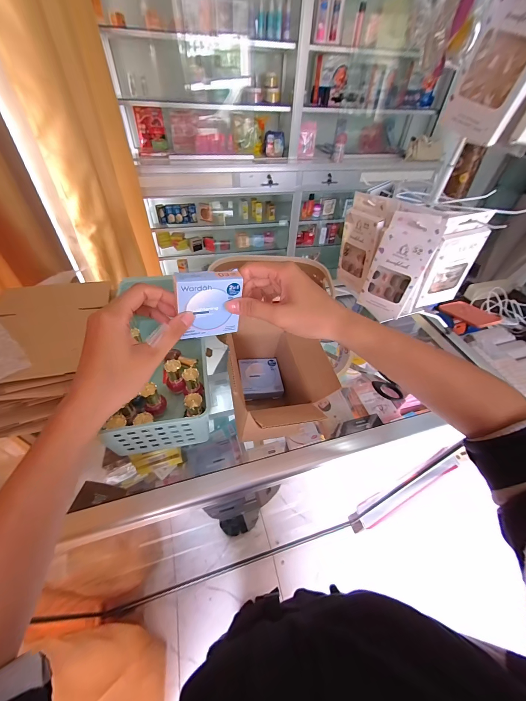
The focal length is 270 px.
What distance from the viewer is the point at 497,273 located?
2099 millimetres

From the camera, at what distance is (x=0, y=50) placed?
57.8 cm

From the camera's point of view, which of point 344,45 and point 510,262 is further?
point 510,262

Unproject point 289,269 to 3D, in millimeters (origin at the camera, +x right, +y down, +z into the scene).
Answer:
(25, -76, 255)

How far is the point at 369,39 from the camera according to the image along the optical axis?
4.493 feet

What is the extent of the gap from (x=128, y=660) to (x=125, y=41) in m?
2.397

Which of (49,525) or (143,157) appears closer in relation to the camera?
(49,525)

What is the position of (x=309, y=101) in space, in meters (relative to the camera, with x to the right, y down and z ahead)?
(0.273, -1.454, 1.571)

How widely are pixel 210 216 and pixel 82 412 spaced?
1.688 meters

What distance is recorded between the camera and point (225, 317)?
28.4 centimetres

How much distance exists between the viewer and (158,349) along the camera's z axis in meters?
0.235

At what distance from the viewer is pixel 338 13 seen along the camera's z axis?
1283mm

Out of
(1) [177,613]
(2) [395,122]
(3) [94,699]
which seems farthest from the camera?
(2) [395,122]

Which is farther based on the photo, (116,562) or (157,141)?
(157,141)

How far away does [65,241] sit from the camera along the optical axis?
2.841ft

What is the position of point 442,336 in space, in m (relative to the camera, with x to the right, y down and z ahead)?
(0.357, -0.028, 0.535)

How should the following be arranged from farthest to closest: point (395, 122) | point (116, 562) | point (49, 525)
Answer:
point (395, 122), point (116, 562), point (49, 525)

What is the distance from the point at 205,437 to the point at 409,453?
0.986 metres

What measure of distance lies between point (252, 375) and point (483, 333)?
0.705 metres

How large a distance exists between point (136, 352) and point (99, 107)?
1.192 metres

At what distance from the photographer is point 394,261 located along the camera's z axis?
37.8 centimetres

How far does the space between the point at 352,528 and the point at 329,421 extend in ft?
2.799

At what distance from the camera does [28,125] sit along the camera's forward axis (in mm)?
665
